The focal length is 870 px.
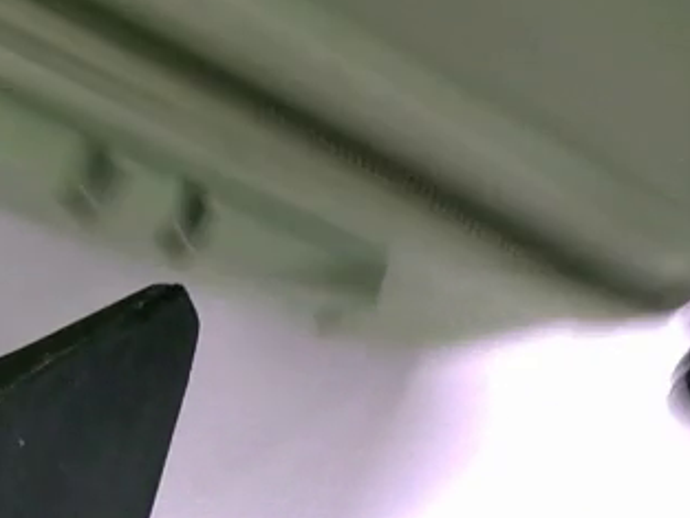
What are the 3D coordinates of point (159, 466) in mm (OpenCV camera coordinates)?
(-29, 33, 146)

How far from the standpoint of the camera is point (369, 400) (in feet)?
0.91

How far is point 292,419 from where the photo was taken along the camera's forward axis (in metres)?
0.26

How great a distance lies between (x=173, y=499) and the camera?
24.1 cm

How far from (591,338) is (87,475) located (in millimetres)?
250

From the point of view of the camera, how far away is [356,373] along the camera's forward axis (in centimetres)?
27.8

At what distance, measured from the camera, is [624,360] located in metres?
0.34

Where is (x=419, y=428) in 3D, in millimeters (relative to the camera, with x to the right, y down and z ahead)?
(25, 55, 285)

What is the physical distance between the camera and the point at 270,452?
0.844 ft

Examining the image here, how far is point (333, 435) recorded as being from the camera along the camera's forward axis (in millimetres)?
269

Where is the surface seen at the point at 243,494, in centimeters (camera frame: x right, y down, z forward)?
(-2.7, 6.5, 25.1)

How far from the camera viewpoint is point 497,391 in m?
0.30

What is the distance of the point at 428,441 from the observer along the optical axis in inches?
11.25
